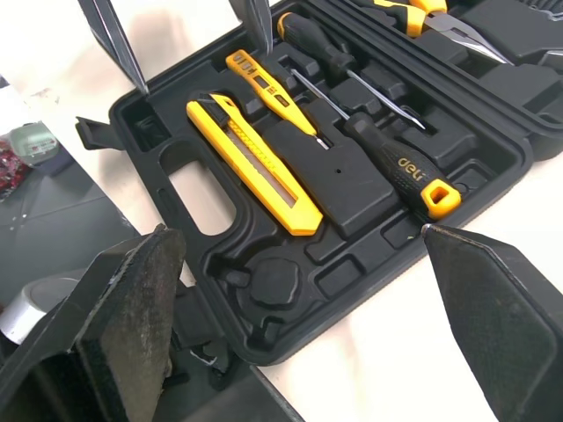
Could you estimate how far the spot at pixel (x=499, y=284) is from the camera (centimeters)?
6.8
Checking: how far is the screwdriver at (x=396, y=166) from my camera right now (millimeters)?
186
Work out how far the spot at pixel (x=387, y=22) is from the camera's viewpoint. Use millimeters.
240
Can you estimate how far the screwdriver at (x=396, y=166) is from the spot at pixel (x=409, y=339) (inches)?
3.5
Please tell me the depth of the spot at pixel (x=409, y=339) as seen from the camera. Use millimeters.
165
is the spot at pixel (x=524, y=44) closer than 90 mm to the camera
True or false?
False.
